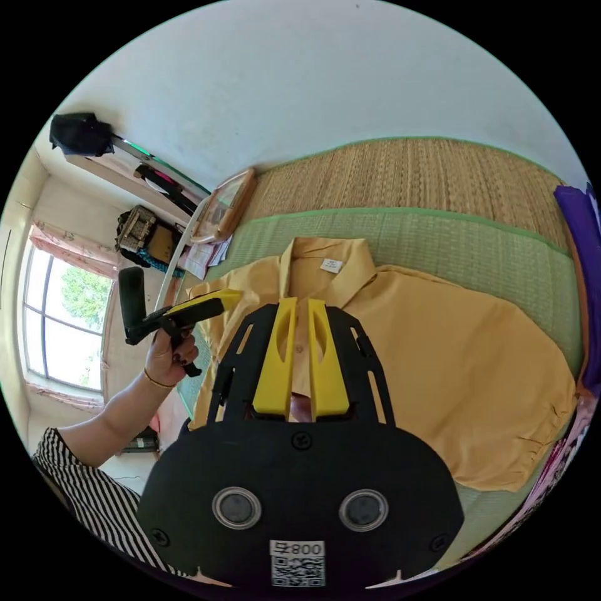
Give an estimate of the distance between the yellow short-sleeve shirt at [456, 363] and the green mat at [438, 235]. Measure in centimeters. Digits only.
Answer: 18.3
Distance of the yellow short-sleeve shirt at [456, 363] from the lens (centimeters)? Digits only.
Answer: 15.8
Between the green mat at [438, 235] and the surface at [264, 226], which is nearer the lens?
Answer: green mat at [438, 235]
The surface at [449, 221] is how far from the camera (centimeters)? Digits only.
Answer: 19.5
So how far away from us is the surface at [392, 338] in this picture (centimeters)? Digits only.
Answer: 21.1
What's the depth to the surface at [424, 268] (centimeters)? Digits only.
Answer: 21.1
Tell me the distance between the surface at [263, 211] and the surface at [342, 321]. Measure in centimeters. Digits only.
Answer: 49.1
